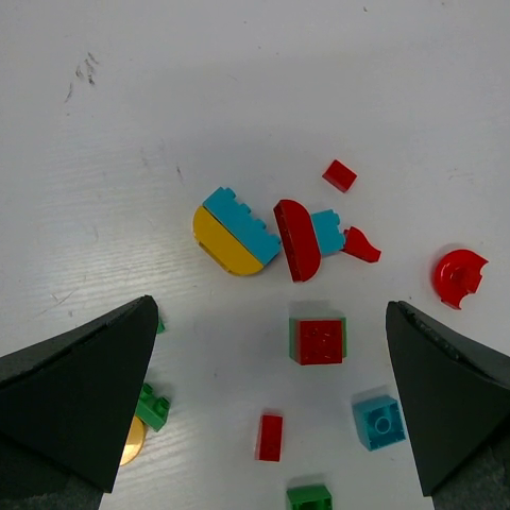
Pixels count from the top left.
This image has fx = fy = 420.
If a vertical line swept across the image from left to right, which would it hit last: the small red brick @ (269, 436) or the blue brick @ (378, 421)?
The blue brick

If this photo were rotated a quarter turn counterclockwise, would the red half-round @ (296, 239) end up above or below the blue brick @ (378, 421)?
Below

Discarding the one that sits higher in the picture, which of the blue brick @ (378, 421) or the yellow-and-blue half-round @ (233, 232) is kept?
The blue brick

If this photo were turned upside down, which would then appear higher in it: the red half-round @ (296, 239) or the small red brick @ (269, 436)?
The small red brick

